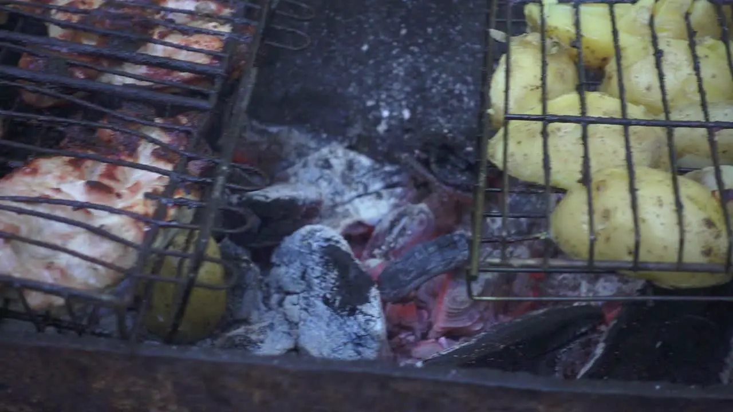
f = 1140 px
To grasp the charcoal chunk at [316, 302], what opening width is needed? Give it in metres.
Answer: ~0.066m
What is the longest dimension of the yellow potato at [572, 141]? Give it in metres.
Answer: ~0.077m
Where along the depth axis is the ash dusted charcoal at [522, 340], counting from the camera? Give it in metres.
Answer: ~0.528m
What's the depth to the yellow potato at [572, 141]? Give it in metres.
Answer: ~0.497m
